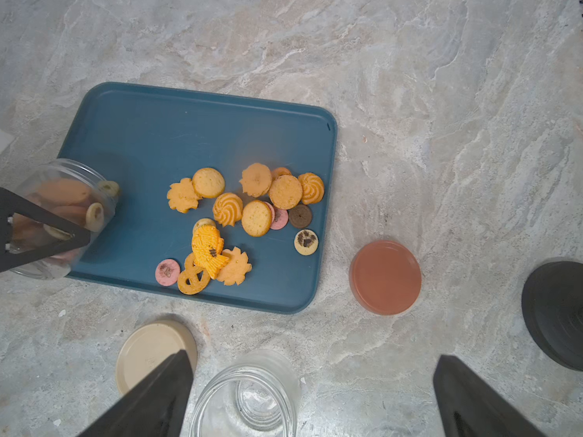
1. Cropping away the half of the image with the part of the blue tray seen at x=144, y=134, which half would be kept, right or left?
right
2. Measuring in pixels up from the bottom edge of the photo, is the round tan lid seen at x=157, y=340 at a lesser height than the jar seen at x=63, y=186?
yes
3. Seen from the wrist camera, if the round tan lid were carried over to a box held by the gripper, which way would the round tan lid move, left or right?
right
4. Tracing a straight line with your finger from the round tan lid toward the jar, do you move right or left?
left
5. Suppose the image is rotated 180 degrees. Which of the round tan lid or the jar would end up nearer the bottom edge?
the jar
6. Would shoving the jar rightward bring it closer to the middle of the picture?
yes
